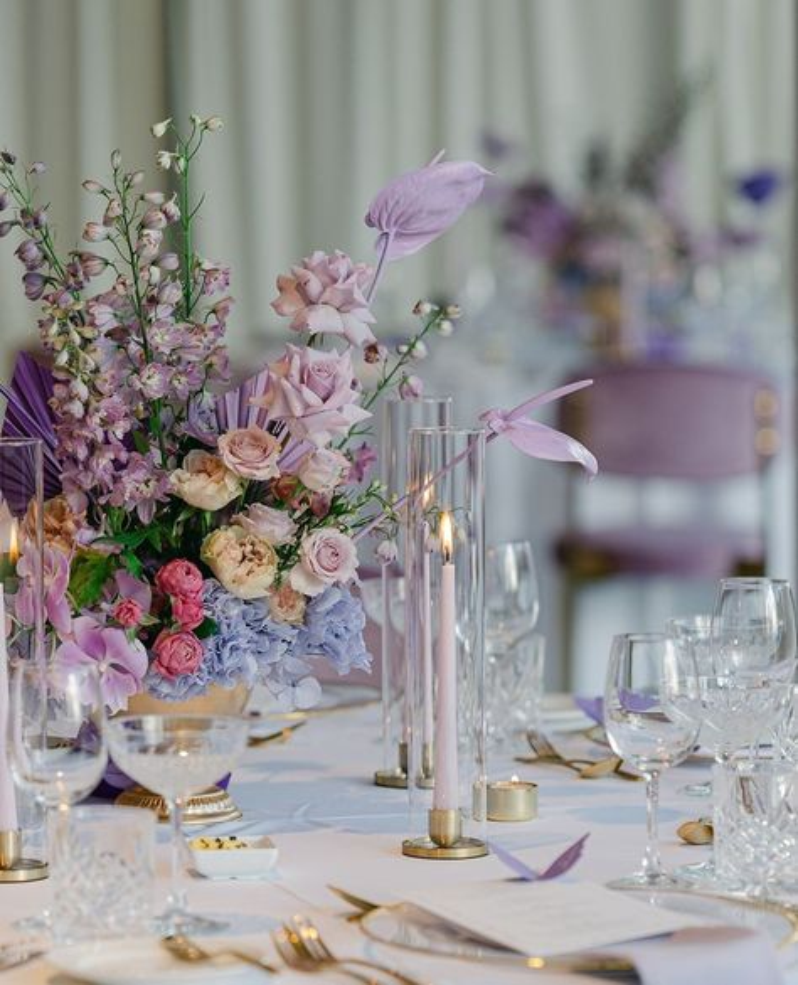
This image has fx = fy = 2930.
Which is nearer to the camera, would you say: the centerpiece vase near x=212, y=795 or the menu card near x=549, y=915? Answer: The menu card
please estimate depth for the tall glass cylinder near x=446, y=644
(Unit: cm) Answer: ~225.2 centimeters
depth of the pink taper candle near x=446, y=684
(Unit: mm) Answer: ~2251 millimeters
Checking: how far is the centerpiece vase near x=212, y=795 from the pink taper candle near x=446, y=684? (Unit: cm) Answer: ~25.8 centimeters
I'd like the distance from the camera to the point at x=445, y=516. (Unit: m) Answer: ~2.322 meters
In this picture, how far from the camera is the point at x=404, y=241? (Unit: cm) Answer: ~239.8 centimeters
